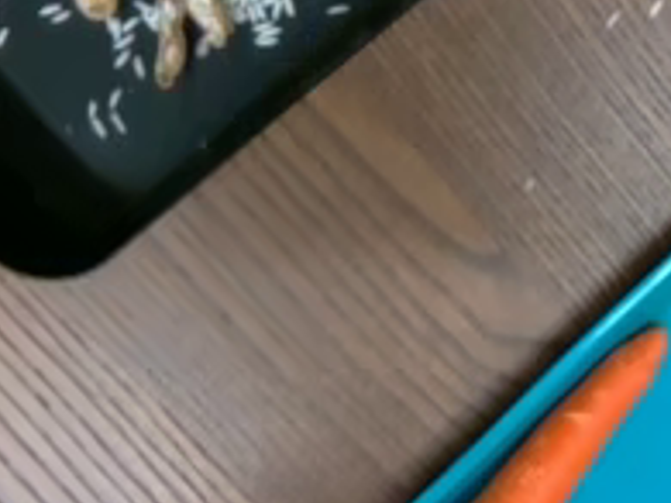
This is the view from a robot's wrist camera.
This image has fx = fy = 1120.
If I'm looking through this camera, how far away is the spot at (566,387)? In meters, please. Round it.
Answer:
about 0.35 meters
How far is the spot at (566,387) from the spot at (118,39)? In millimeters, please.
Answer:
about 171 millimeters
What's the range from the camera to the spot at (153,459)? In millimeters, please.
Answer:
about 381 millimeters
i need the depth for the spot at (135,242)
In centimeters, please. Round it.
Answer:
about 37 centimeters
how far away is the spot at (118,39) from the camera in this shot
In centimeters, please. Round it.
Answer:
about 35 centimeters
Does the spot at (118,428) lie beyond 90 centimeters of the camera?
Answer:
no
